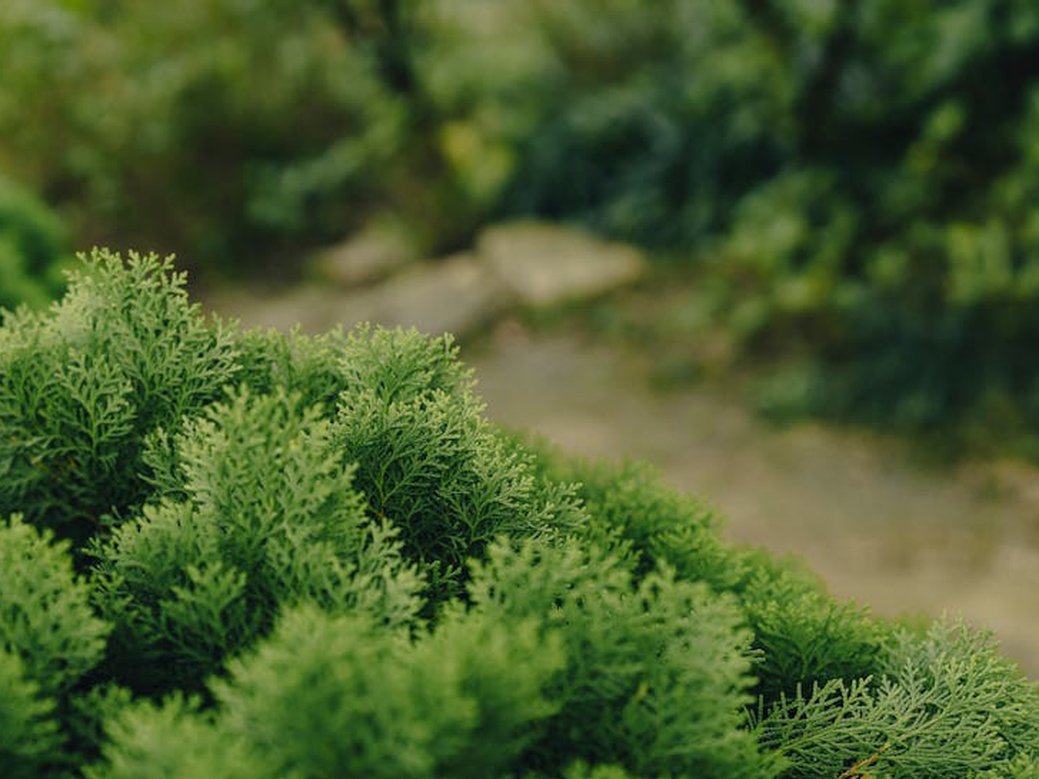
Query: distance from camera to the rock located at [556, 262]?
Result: 420 centimeters
